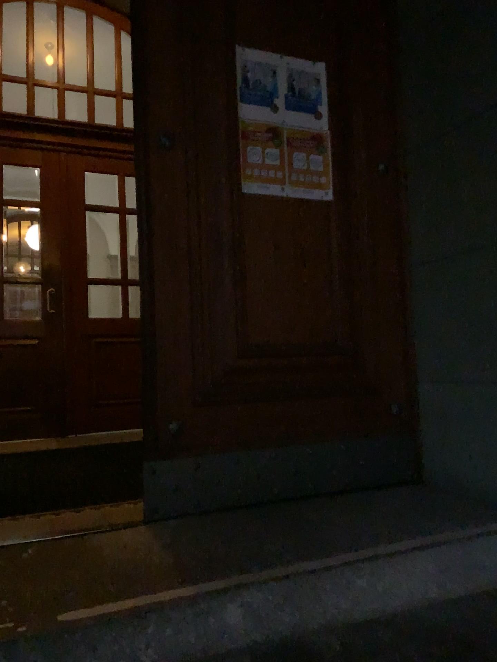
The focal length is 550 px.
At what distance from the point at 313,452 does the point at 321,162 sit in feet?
3.98

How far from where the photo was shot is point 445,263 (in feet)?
7.40

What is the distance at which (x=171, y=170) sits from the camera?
2086mm

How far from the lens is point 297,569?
1468mm

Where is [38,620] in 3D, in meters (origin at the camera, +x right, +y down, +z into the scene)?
(-0.46, 0.66, 1.22)

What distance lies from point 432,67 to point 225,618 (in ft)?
7.23

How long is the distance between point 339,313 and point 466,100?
0.96 m

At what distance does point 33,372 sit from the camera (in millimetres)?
4895

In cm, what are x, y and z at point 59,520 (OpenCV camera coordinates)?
(-70, 73, 205)

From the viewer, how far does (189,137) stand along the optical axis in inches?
84.3

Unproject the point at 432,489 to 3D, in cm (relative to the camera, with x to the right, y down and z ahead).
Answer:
(74, 66, 219)

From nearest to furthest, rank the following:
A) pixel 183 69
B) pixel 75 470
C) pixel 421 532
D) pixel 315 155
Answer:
pixel 421 532 < pixel 183 69 < pixel 315 155 < pixel 75 470

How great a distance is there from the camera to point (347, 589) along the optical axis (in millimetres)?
1492

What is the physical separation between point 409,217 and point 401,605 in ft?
5.25

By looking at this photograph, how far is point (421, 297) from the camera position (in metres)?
2.39

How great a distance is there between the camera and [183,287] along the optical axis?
207 cm

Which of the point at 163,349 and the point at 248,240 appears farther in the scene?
the point at 248,240

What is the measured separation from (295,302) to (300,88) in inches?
36.4

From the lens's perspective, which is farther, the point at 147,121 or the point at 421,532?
the point at 147,121

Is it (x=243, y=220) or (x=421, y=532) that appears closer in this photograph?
(x=421, y=532)

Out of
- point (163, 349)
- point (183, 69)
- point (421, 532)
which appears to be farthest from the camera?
point (183, 69)

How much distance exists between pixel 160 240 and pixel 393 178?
3.79ft

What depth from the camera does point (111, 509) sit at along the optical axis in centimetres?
218
